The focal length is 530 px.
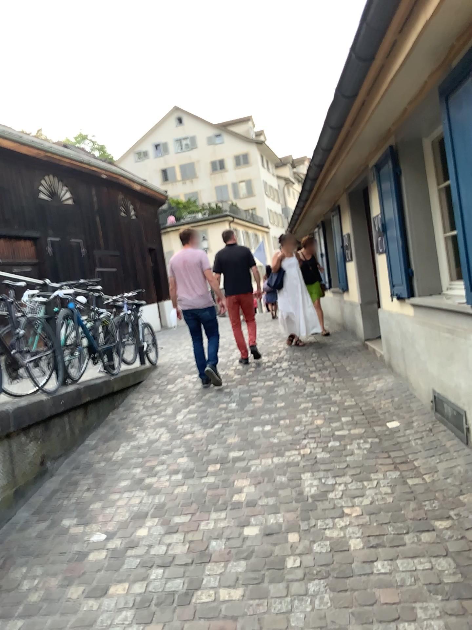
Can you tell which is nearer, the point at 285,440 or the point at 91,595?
the point at 91,595

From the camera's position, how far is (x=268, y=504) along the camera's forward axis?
122 inches

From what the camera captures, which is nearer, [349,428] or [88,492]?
[88,492]

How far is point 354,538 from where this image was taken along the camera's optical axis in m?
2.62

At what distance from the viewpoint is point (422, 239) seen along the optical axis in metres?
4.18

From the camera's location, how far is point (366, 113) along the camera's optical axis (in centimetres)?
384

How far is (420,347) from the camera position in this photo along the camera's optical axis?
13.2 feet

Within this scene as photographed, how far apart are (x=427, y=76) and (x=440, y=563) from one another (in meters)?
2.56

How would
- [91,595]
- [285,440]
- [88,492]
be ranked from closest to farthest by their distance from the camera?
[91,595], [88,492], [285,440]

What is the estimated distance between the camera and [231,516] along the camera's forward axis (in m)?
3.01

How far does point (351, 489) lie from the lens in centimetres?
313

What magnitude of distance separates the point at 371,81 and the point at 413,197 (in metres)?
1.25

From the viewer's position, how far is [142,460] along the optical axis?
4.10m

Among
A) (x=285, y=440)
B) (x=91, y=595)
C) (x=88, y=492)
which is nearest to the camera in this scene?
(x=91, y=595)

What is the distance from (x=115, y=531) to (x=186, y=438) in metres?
1.46

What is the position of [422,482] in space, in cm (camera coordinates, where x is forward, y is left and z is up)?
(308, -109, -99)

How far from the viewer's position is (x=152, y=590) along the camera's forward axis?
2.43 metres

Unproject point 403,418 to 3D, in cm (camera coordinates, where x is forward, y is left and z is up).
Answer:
(411, -130, -82)

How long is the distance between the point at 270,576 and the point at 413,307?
2.43 metres

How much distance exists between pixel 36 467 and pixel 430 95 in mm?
3808

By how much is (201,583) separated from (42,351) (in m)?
2.52

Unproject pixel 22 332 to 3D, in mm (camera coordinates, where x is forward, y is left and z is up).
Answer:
(3926, 1606, -142)
